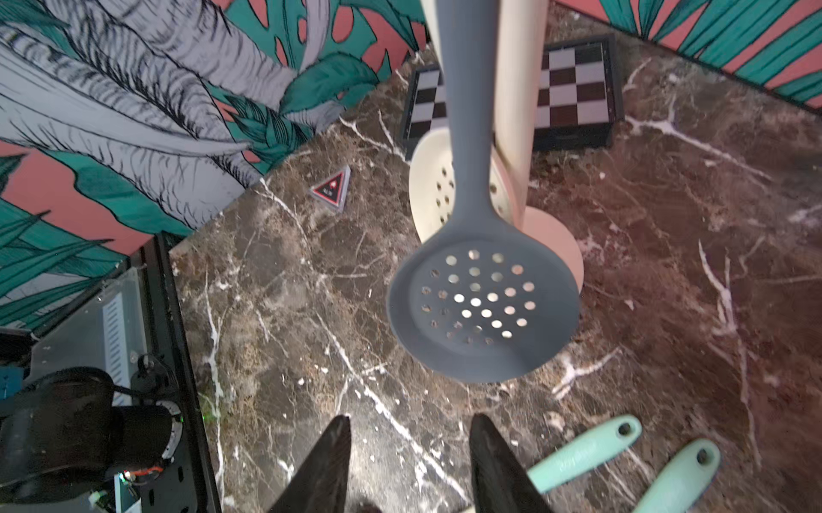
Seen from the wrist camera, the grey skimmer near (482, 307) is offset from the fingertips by 3.8 centimetres to the right.
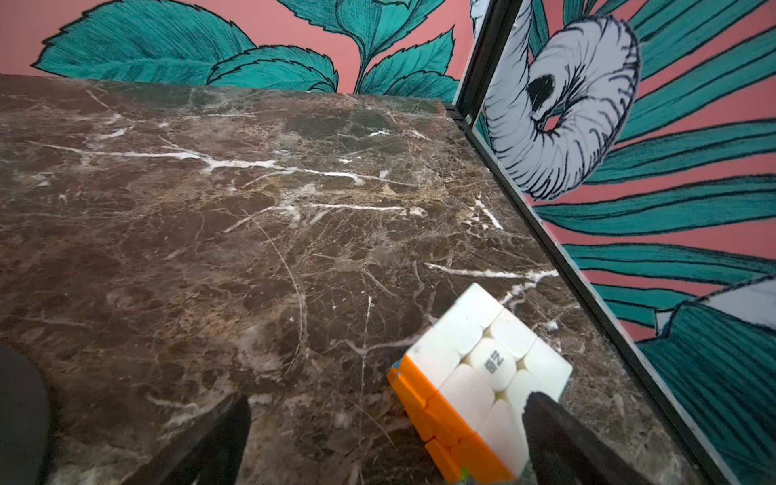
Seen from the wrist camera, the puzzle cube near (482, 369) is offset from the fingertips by 4.1 centimetres to the right.
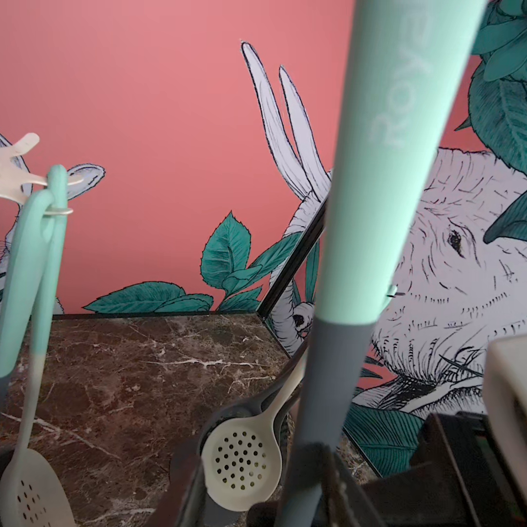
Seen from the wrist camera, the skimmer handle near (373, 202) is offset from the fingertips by 1.9 centimetres to the right.
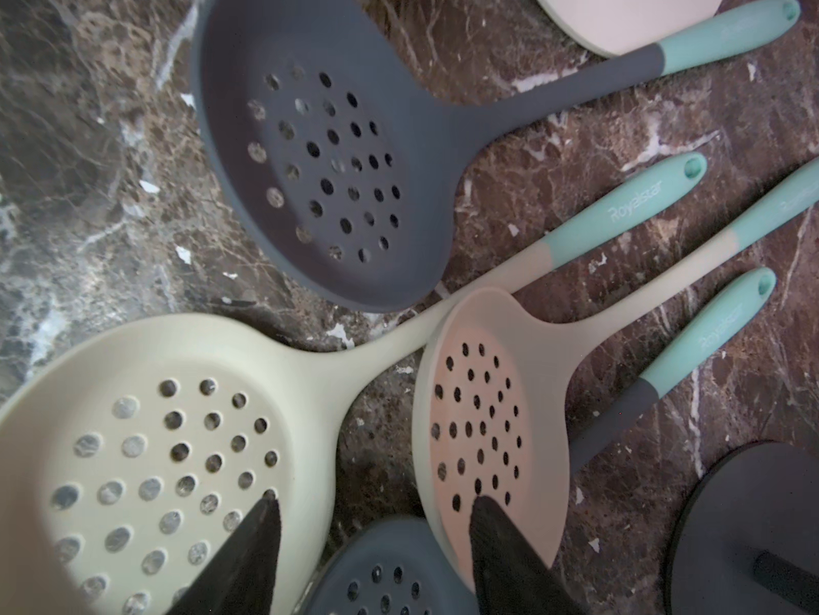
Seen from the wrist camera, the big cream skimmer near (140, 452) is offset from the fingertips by 7.4 centimetres to the left.
